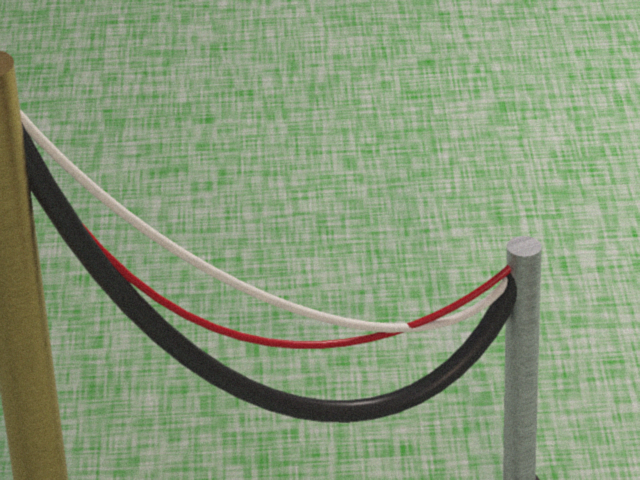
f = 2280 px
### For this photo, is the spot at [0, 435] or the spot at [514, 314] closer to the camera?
That would be the spot at [514, 314].

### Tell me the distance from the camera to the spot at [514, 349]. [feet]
4.2 ft from the camera.

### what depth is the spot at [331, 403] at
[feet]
4.1 ft from the camera.

